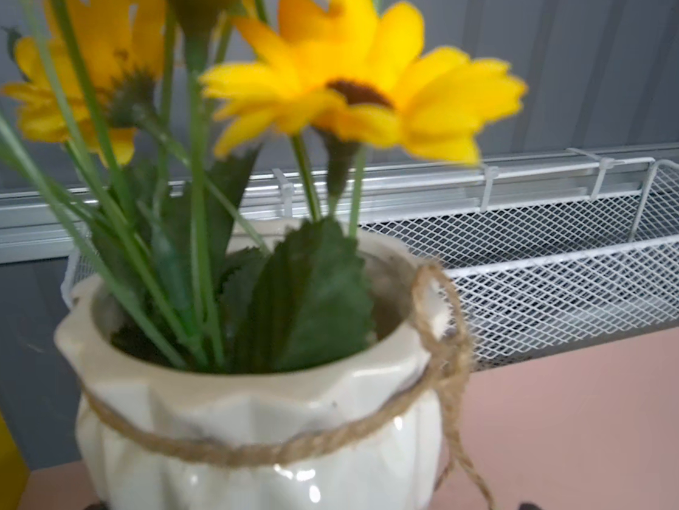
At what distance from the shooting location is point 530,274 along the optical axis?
0.647 ft

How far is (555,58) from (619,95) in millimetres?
75

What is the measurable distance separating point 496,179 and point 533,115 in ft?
0.203

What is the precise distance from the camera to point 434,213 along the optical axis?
28.4 cm

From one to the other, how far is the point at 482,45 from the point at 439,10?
39 mm

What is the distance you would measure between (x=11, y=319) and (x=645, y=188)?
461 millimetres

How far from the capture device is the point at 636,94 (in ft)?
1.149

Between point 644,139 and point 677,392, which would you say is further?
point 644,139

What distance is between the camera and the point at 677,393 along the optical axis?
0.181m

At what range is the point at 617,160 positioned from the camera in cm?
34.6

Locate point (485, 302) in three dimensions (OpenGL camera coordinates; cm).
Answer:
(6.7, -2.2, -19.6)

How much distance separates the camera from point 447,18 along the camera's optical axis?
0.265 m

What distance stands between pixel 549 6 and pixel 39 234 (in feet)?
1.101

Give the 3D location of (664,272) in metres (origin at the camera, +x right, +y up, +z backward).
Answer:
(0.172, -0.010, -0.231)

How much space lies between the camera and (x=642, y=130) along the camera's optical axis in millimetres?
368

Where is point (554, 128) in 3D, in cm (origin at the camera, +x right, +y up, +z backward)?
(16.1, 8.8, -33.3)

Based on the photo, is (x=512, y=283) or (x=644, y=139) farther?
(x=644, y=139)

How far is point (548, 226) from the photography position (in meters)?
0.325

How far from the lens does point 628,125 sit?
35.9cm

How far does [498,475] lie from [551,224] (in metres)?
0.231
